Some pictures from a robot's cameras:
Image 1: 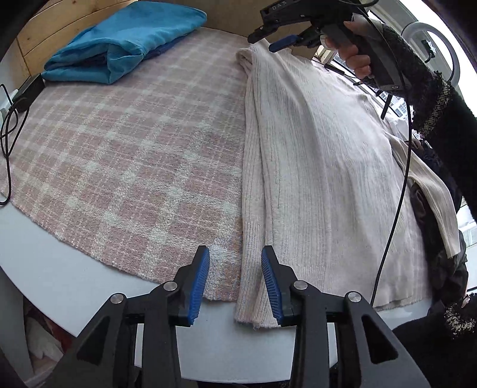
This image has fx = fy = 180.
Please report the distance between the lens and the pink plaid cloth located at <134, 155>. 15.4 centimetres
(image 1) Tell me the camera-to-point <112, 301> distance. 6.2 centimetres
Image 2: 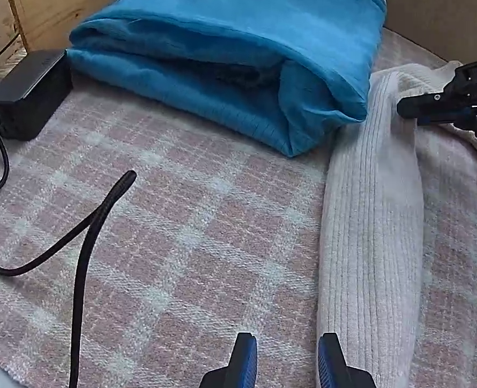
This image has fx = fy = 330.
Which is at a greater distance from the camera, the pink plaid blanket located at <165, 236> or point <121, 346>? the pink plaid blanket located at <165, 236>
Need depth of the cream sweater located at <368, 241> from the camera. 19.9 centimetres
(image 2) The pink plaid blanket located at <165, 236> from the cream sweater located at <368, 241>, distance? 13.0 centimetres
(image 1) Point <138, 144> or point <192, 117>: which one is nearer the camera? point <138, 144>
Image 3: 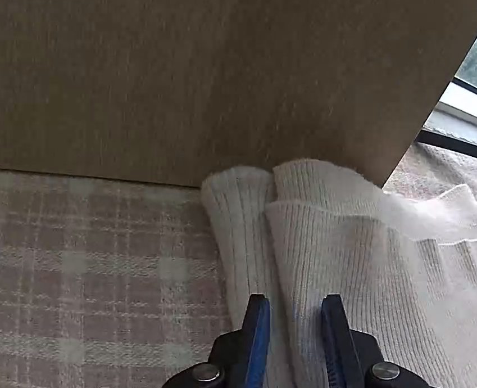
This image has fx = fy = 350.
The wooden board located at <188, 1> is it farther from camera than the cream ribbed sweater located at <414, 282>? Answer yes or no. no
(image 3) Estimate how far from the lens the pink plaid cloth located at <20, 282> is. 12.2 centimetres
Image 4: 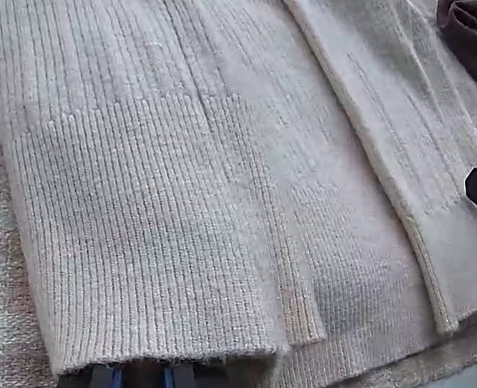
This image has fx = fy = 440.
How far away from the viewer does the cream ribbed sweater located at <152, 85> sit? 14.2 centimetres
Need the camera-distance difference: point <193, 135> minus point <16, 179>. 2.0 centimetres
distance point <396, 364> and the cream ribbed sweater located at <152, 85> 15.2 centimetres
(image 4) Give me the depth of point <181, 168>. 13.1 centimetres
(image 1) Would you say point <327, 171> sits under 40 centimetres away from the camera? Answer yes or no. yes
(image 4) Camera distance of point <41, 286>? 10.8 centimetres
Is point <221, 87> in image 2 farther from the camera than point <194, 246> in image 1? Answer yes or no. yes
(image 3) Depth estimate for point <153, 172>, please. 16.1 centimetres
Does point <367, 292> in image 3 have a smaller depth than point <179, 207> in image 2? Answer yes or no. yes
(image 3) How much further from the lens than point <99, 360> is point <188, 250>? 3.4 centimetres
